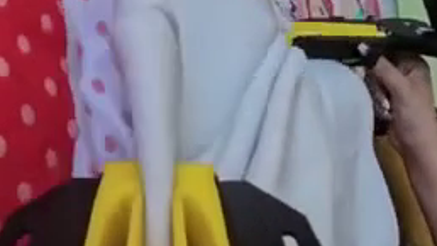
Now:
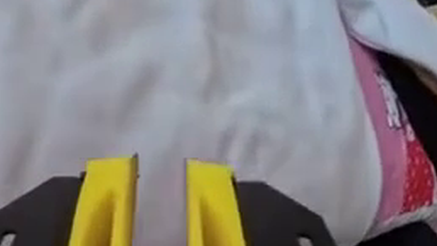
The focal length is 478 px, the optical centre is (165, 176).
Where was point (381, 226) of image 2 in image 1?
out of view
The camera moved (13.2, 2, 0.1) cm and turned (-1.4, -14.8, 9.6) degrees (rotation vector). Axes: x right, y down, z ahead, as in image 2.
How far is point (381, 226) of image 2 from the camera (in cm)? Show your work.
Same point in image 1: out of view, so can't triangulate
Depth by eye ≈ 55.0 cm
